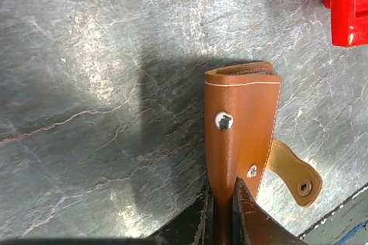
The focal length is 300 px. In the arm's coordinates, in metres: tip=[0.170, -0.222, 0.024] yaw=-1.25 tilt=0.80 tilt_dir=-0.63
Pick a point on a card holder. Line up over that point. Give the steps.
Card holder: pixel (239, 128)
Where the gripper would land: (201, 173)
Gap right in the image ≈ -0.009 m (as if seen from straight overhead; perspective puts the point's pixel right of the landing spot)
Gap up in the image ≈ 0.039 m
Image right, in the arm's axes = (cos(yaw), sin(yaw)) = (cos(-1.25), sin(-1.25)) = (0.315, -0.949)
Image up, in the arm's axes = (-sin(yaw), cos(yaw)) = (0.949, 0.315)
Move = gap right × image right + gap up × image up = -0.009 × (0.315, -0.949) + 0.039 × (0.949, 0.315) = (0.034, 0.021) m
New position = tip + move = (0.170, -0.222) + (0.034, 0.021) = (0.204, -0.201) m
Distance to move = √(0.034² + 0.021²) = 0.040 m
Lined up already (within 0.02 m)? 0.040 ≥ 0.02, so no
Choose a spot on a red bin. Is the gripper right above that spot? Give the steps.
Red bin: pixel (362, 17)
Where the gripper would land: (201, 173)
Gap right in the image ≈ 0.068 m
Gap up in the image ≈ 0.078 m
Image right, in the arm's axes = (cos(yaw), sin(yaw)) = (cos(-1.25), sin(-1.25)) = (0.315, -0.949)
Image up, in the arm's axes = (-sin(yaw), cos(yaw)) = (0.949, 0.315)
Move = gap right × image right + gap up × image up = 0.068 × (0.315, -0.949) + 0.078 × (0.949, 0.315) = (0.095, -0.040) m
New position = tip + move = (0.170, -0.222) + (0.095, -0.040) = (0.265, -0.262) m
Distance to move = √(0.095² + (-0.040)²) = 0.103 m
Lined up (within 0.02 m)? 0.103 ≥ 0.02, so no
